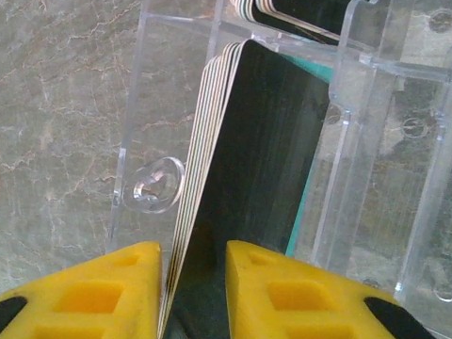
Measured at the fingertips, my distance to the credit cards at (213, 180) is 24 millimetres.
